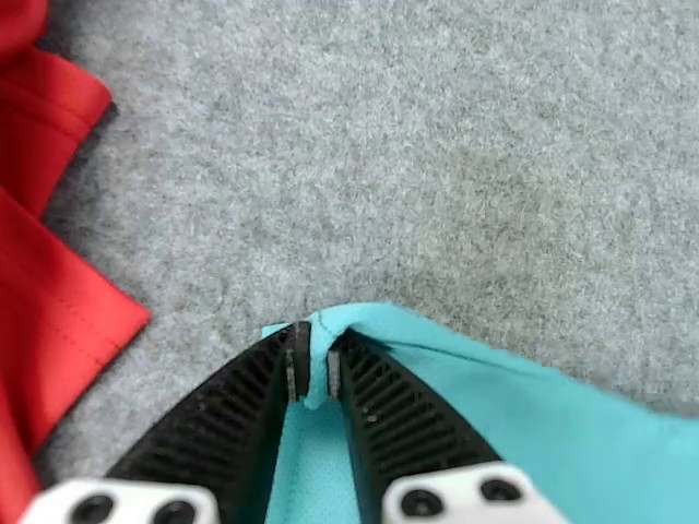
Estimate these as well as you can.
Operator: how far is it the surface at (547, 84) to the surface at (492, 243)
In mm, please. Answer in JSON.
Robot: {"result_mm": 70}
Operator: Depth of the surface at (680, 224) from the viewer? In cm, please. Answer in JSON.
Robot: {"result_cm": 19.2}
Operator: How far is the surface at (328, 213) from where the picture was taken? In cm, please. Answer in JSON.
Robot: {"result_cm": 17.1}
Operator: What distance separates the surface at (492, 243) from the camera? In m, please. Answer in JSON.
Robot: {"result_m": 0.180}
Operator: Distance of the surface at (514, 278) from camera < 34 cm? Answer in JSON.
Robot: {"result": true}
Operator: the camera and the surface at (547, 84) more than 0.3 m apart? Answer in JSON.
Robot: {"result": false}
